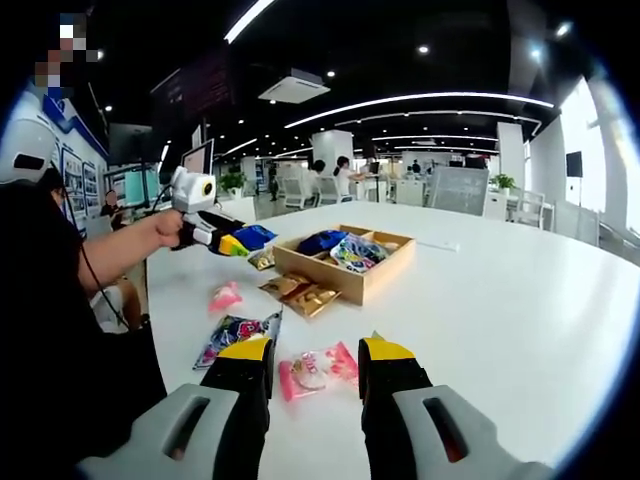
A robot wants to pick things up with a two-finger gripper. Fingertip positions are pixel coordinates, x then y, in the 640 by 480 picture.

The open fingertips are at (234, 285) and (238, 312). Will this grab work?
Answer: Yes

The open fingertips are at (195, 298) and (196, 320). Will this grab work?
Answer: No

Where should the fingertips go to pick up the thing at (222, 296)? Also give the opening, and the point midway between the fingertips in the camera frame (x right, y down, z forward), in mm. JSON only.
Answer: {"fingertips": [[204, 305], [245, 294]], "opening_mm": 67, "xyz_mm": [-137, 85, 288]}

